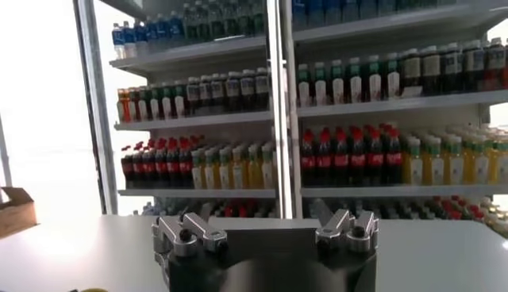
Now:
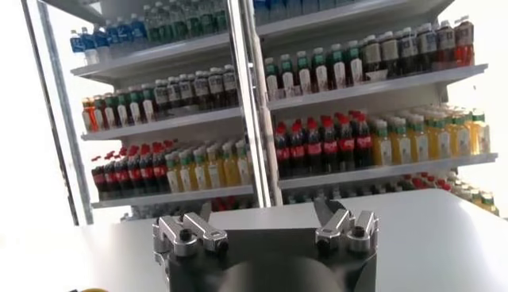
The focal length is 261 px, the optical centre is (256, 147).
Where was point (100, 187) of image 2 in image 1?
[127, 176]
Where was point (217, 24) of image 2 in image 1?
[253, 27]
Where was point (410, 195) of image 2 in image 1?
[443, 225]
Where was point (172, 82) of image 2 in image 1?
[205, 81]
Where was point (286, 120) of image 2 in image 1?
[314, 127]
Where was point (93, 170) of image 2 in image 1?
[122, 159]
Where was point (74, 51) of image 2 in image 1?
[114, 43]
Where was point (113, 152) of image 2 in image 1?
[142, 143]
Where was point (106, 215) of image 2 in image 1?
[130, 203]
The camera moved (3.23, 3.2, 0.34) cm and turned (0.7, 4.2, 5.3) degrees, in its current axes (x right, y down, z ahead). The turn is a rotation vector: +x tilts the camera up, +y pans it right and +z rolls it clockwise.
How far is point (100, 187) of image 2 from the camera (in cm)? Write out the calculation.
Match in image 1: (127, 176)
Lens distortion: small
With the camera's turn undone = (127, 176) rotated by (-0.7, -4.2, -5.3) degrees = (106, 194)
Parallax in y = 194 − 187 = 7 px, too small to triangulate
Estimated depth ≈ 135.8 cm
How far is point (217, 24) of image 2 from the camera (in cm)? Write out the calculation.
Match in image 1: (253, 27)
Lens distortion: small
With the camera's turn undone = (253, 27) rotated by (-0.7, -4.2, -5.3) degrees = (223, 32)
Parallax in y = 32 − 24 = 8 px, too small to triangulate
Estimated depth ≈ 123.8 cm
